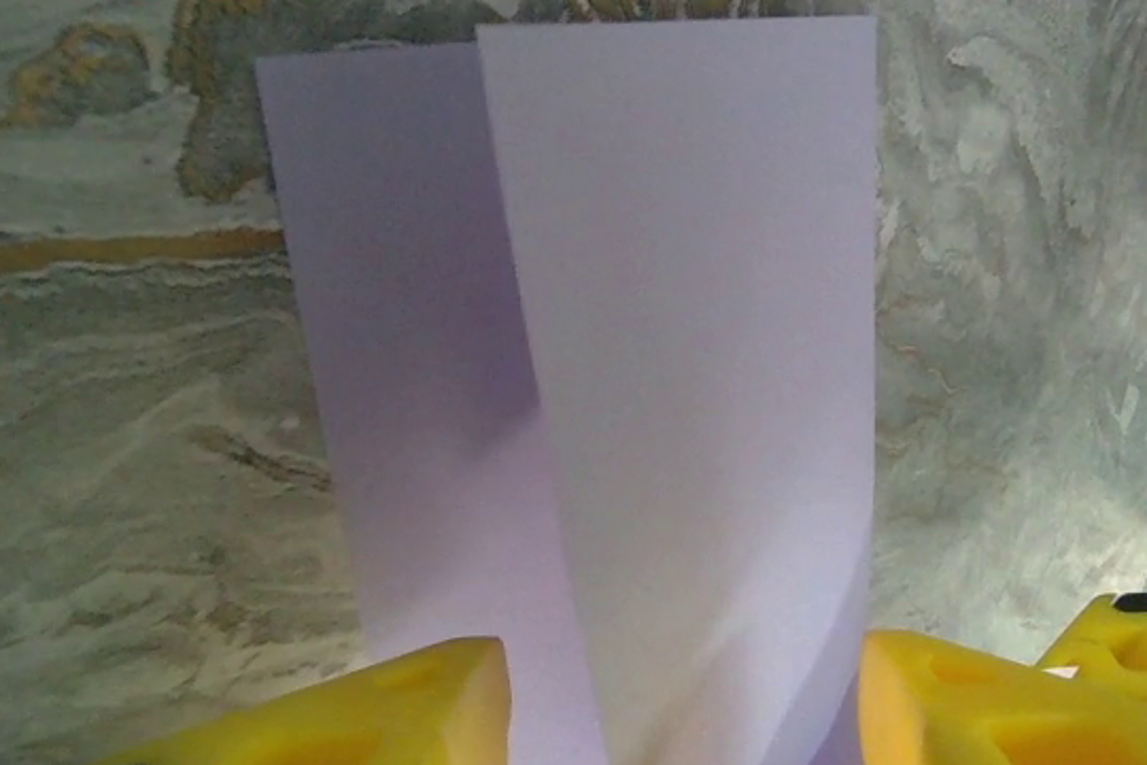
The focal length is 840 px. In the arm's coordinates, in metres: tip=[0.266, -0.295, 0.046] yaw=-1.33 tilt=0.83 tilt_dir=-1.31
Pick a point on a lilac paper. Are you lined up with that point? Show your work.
Lilac paper: at (381, 141)
Spot straight below the gripper: (507, 560)
Offset right in the image ≈ -0.013 m
Offset up in the image ≈ 0.058 m
Image right, in the arm's axes = (cos(yaw), sin(yaw)) = (cos(-1.33), sin(-1.33)) = (0.238, -0.971)
Image up, in the arm's axes = (-sin(yaw), cos(yaw)) = (0.971, 0.238)
Move = offset right × image right + offset up × image up = -0.013 × (0.238, -0.971) + 0.058 × (0.971, 0.238) = (0.053, 0.026) m
Goal = tip + move = (0.266, -0.295) + (0.053, 0.026) = (0.319, -0.269) m
Distance to move = √(0.053² + 0.026²) = 0.059 m
Lined up (within 0.02 m)? 0.059 ≥ 0.02, so no
